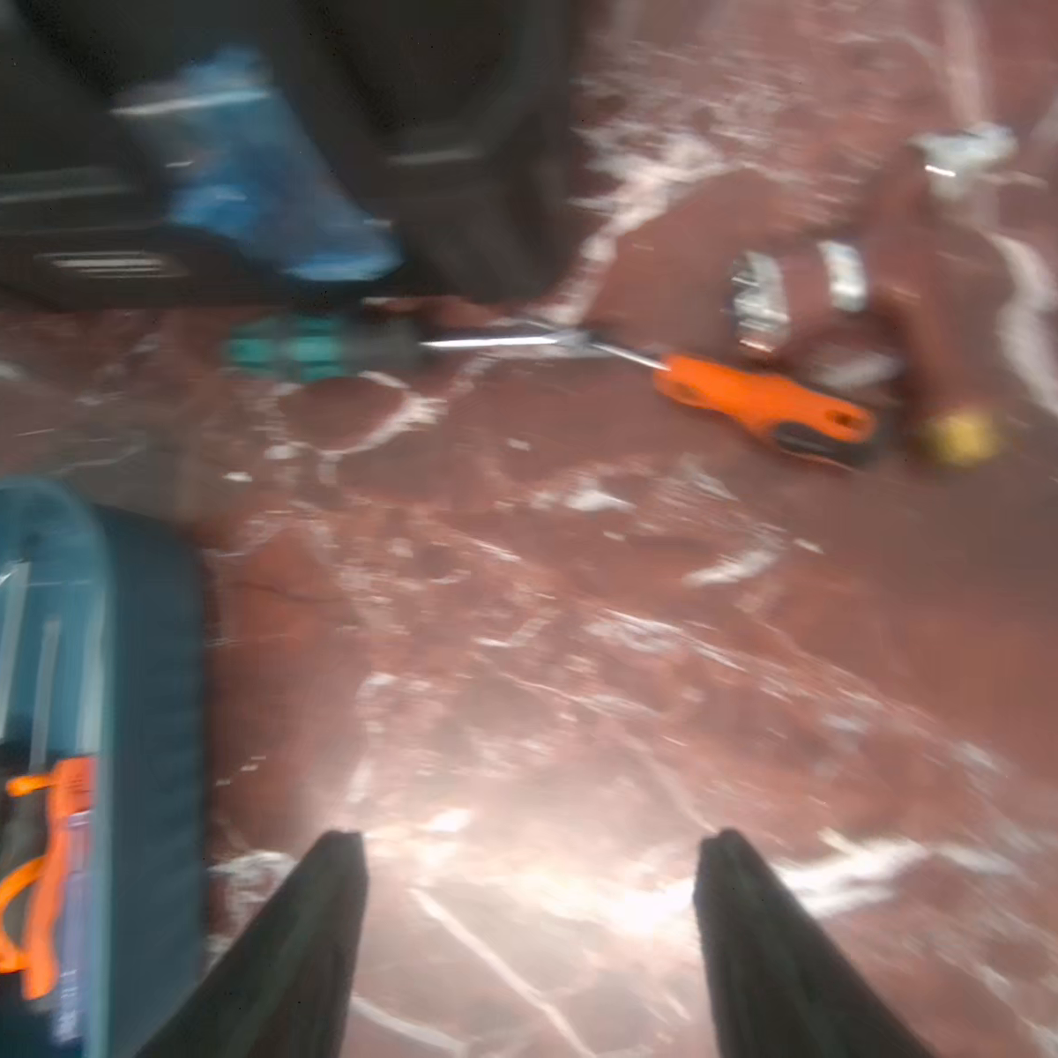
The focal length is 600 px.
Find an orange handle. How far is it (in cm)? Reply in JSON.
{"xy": [73, 773], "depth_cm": 27.9}
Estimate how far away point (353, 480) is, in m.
0.282
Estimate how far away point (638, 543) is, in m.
0.247
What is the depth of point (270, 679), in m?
0.282
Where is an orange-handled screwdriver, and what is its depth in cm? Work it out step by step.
Pixel: (808, 424)
Edges: (591, 340), (878, 450)
Size in pixels = sqrt((878 - 591)^2 + (450 - 340)^2) = 307 px
Actual size: about 11.9 cm
Distance = focal length * actual size / size in pixels = 600 * 11.9 / 307 = 23.3 cm
